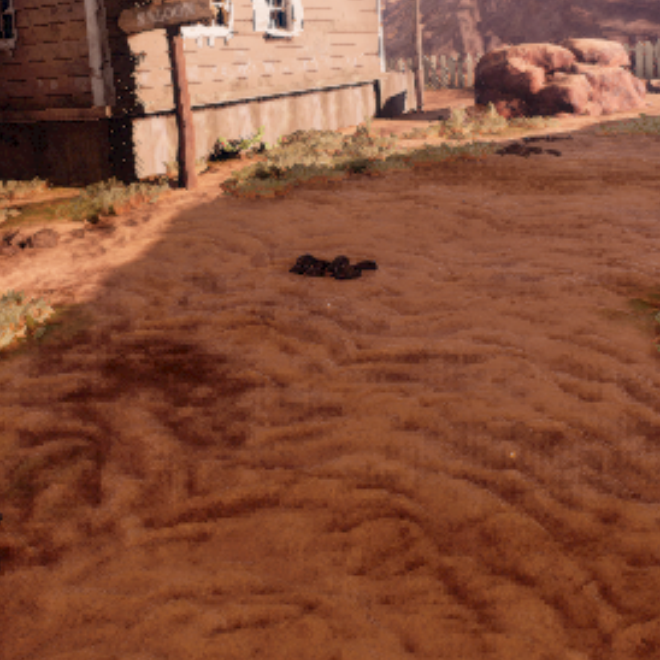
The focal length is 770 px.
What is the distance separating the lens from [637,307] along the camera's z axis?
4.33 meters

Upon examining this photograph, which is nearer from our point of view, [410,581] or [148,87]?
[410,581]

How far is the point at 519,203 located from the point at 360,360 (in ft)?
11.8

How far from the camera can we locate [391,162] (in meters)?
8.79

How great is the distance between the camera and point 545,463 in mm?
2903

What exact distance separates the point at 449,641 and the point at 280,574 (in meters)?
0.55

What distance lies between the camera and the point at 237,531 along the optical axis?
267 centimetres

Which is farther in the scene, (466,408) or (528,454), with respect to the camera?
(466,408)

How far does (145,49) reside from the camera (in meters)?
8.98

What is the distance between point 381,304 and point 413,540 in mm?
2266

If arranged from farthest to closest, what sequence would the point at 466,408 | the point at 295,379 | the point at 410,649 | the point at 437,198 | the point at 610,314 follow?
1. the point at 437,198
2. the point at 610,314
3. the point at 295,379
4. the point at 466,408
5. the point at 410,649

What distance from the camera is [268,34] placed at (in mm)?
11157

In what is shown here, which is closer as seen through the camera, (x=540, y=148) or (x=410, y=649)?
(x=410, y=649)

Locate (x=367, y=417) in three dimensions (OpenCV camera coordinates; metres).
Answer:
(0.14, 0.33, 3.31)

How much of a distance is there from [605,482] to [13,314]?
10.9ft

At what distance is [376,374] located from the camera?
12.3 feet

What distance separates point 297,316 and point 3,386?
5.31 feet

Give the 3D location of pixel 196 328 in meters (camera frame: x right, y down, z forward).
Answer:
(-0.77, -0.04, 4.50)

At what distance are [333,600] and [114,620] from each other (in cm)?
60

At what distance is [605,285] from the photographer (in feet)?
15.4

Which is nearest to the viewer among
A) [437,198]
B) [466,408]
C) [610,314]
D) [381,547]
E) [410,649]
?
[410,649]

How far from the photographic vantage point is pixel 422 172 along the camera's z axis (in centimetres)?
837

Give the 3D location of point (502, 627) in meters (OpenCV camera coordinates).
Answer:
(0.43, 0.72, 2.20)
